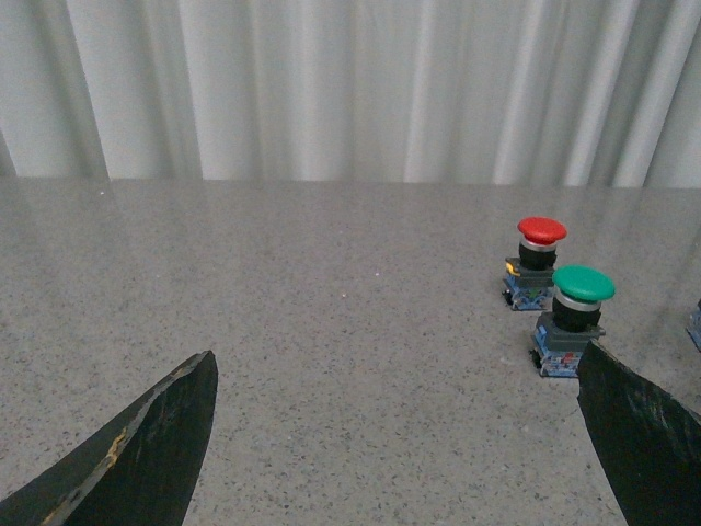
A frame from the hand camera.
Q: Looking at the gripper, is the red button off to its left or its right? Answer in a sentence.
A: That's right.
